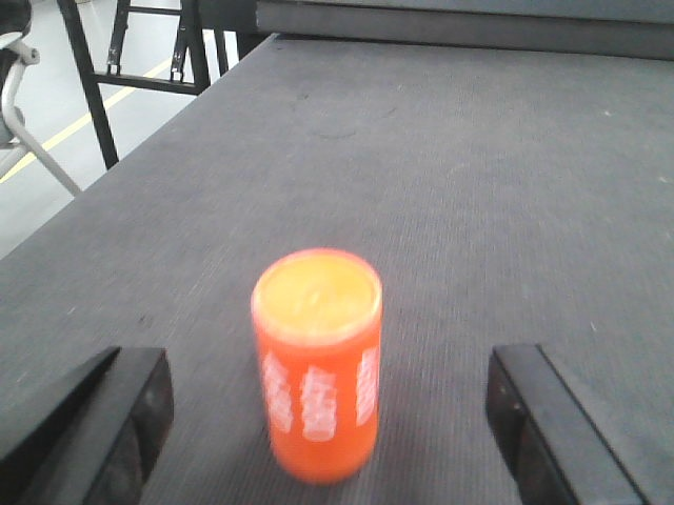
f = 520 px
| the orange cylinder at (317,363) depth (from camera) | 0.157 meters |
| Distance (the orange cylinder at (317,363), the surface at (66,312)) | 0.182 meters |
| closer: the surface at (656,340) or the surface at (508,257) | the surface at (656,340) |
